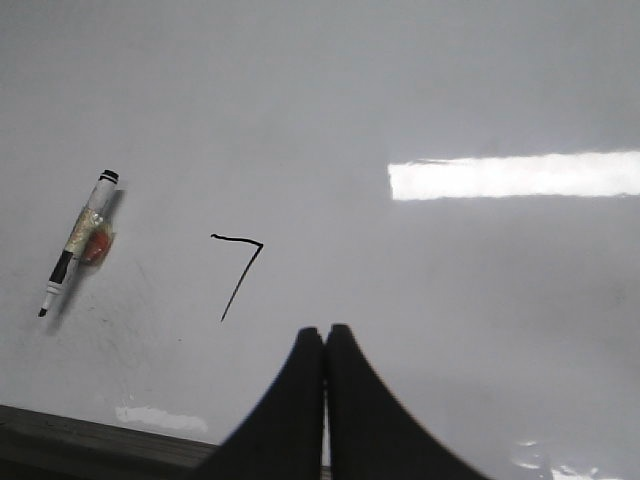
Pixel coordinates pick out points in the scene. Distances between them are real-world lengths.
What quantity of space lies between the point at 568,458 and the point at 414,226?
17.4cm

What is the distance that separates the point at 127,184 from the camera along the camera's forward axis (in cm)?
47.3

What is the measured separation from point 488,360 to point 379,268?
0.319 ft

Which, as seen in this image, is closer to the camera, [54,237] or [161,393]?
[161,393]

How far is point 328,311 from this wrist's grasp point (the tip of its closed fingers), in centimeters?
24.8

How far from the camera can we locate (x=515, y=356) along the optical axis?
0.314m

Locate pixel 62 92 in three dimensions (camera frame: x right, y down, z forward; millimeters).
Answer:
(-296, -155, 559)

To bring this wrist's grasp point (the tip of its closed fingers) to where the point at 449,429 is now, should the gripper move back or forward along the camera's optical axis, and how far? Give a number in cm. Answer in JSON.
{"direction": "forward", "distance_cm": 19.4}

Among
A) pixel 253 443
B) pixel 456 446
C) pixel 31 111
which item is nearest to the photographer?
pixel 253 443

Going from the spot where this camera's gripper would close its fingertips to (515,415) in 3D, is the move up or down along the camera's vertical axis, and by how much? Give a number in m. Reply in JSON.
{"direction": "down", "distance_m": 0.082}

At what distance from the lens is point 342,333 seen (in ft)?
0.370

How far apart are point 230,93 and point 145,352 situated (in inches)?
9.92

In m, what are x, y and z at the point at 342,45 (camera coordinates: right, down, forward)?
(0.017, -0.173, 0.461)

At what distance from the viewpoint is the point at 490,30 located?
0.417 meters

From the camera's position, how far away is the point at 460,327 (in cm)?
33.1

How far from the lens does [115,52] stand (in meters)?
0.558

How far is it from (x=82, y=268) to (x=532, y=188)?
15.23 inches

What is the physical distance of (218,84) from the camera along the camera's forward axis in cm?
49.0

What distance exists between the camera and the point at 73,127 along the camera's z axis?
1.738 ft

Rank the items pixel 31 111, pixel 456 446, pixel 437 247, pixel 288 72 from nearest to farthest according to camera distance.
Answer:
pixel 456 446, pixel 437 247, pixel 288 72, pixel 31 111

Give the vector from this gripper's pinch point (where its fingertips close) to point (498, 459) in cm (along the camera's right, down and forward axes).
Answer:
(10.4, 10.6, 18.0)

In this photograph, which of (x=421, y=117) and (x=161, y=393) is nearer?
(x=161, y=393)

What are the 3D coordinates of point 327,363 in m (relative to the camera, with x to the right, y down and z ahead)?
(0.001, 0.026, 0.094)

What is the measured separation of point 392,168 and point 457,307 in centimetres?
12.3

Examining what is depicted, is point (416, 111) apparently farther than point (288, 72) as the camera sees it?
No

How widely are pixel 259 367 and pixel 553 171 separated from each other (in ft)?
0.841

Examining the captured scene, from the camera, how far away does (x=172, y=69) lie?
20.40 inches
